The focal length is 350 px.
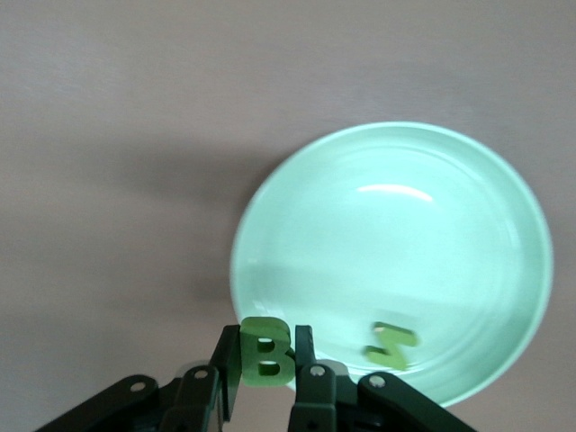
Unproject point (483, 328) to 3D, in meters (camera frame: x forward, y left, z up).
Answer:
(0.239, -0.134, -0.077)

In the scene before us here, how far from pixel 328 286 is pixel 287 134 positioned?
10.8 cm

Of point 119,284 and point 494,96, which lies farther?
point 119,284

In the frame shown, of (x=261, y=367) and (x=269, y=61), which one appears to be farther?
(x=269, y=61)

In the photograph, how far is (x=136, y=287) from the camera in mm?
258

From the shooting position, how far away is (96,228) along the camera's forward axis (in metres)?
0.251

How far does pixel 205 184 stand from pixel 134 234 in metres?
0.065

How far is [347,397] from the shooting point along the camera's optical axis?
11.0cm

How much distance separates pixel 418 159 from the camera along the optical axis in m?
0.223

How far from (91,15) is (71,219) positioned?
0.138 meters

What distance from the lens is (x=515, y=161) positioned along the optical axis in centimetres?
22.6

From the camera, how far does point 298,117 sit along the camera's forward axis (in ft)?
0.748

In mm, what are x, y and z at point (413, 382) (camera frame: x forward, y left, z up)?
(247, -88, -118)

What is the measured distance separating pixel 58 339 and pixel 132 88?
0.202 m

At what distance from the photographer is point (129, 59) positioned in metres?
0.227

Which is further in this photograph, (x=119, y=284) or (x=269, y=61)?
(x=119, y=284)

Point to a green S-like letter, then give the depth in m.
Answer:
[391, 345], 0.246 m

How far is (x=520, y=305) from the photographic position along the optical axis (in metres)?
0.227
